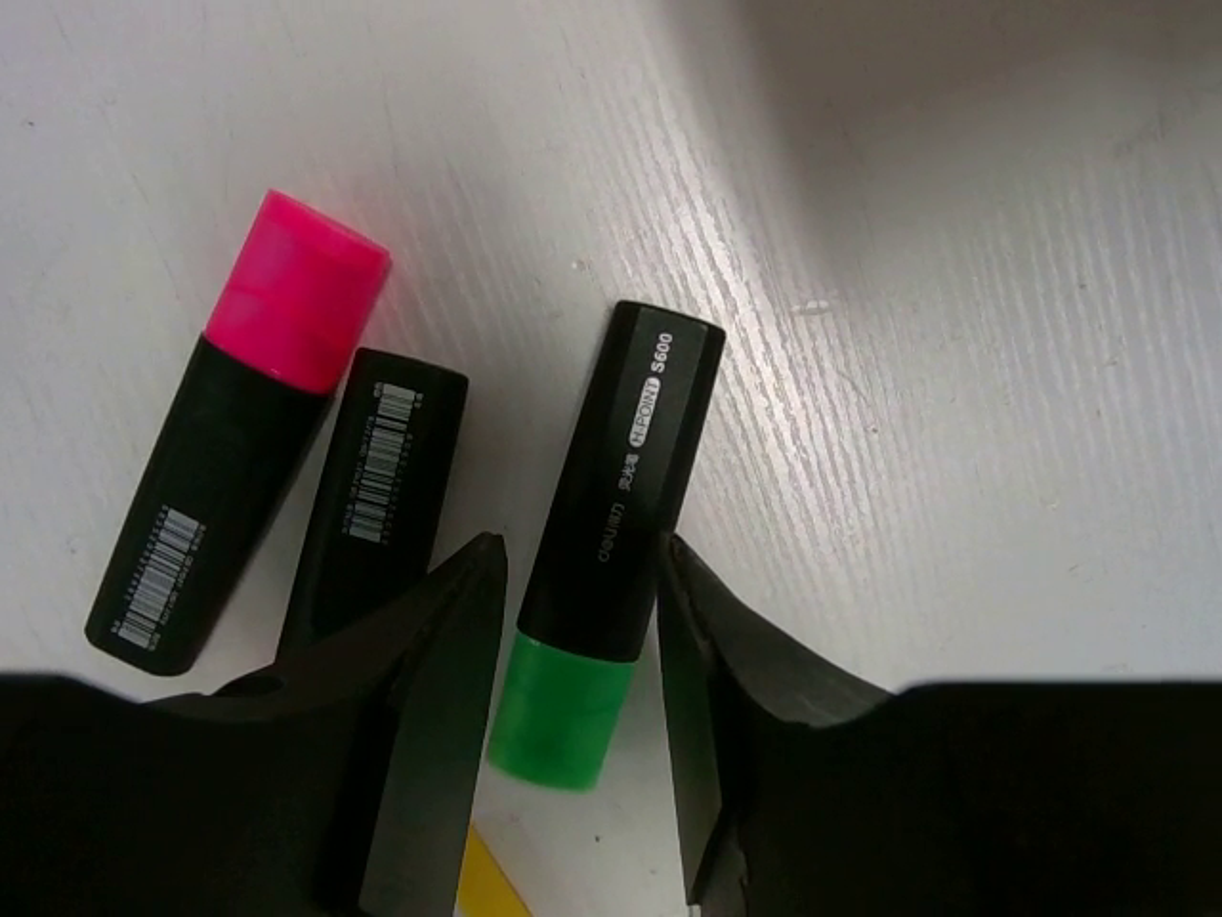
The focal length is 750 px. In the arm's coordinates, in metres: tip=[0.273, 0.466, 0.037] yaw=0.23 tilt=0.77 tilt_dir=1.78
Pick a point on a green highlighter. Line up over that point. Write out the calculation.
Green highlighter: pixel (587, 606)
Where the gripper would land: (580, 547)
Error right in the image ≈ 0.001 m
Error up in the image ≈ -0.012 m
Image right, in the arm's axes = (cos(yaw), sin(yaw)) = (cos(0.23), sin(0.23)) = (0.974, 0.228)
Image up, in the arm's axes = (-sin(yaw), cos(yaw)) = (-0.228, 0.974)
Move = error right × image right + error up × image up = 0.001 × (0.974, 0.228) + (-0.012) × (-0.228, 0.974) = (0.004, -0.011) m
Target = tip + move = (0.273, 0.466) + (0.004, -0.011) = (0.277, 0.455) m
Distance to move = √(0.004² + (-0.011)²) = 0.012 m
Lined up to begin with (within 0.02 m)? 0.012 < 0.02, so yes
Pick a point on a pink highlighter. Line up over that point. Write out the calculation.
Pink highlighter: pixel (273, 352)
Where the gripper would land: (580, 547)
Error right in the image ≈ -0.060 m
Error up in the image ≈ 0.040 m
Image right, in the arm's axes = (cos(yaw), sin(yaw)) = (cos(0.23), sin(0.23)) = (0.974, 0.228)
Image up, in the arm's axes = (-sin(yaw), cos(yaw)) = (-0.228, 0.974)
Move = error right × image right + error up × image up = -0.060 × (0.974, 0.228) + 0.040 × (-0.228, 0.974) = (-0.068, 0.025) m
Target = tip + move = (0.273, 0.466) + (-0.068, 0.025) = (0.205, 0.491) m
Distance to move = √((-0.068)² + 0.025²) = 0.072 m
Lined up to begin with (within 0.02 m)? 0.072 ≥ 0.02, so no
